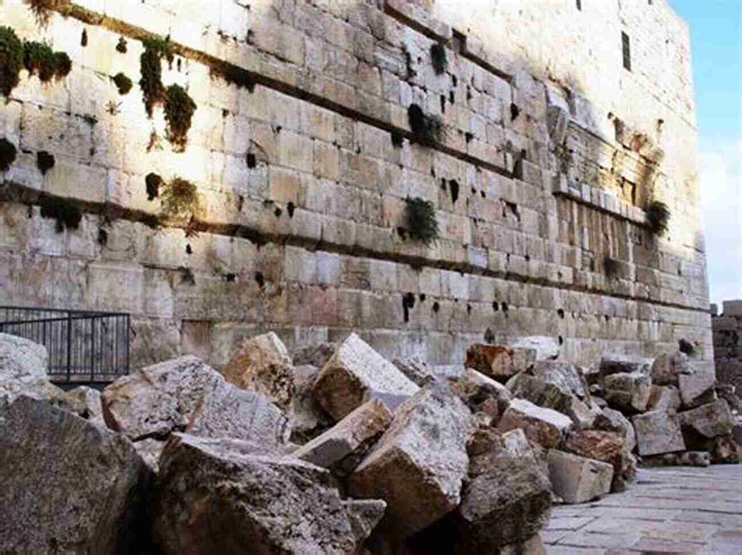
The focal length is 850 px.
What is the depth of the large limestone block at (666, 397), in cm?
817.2
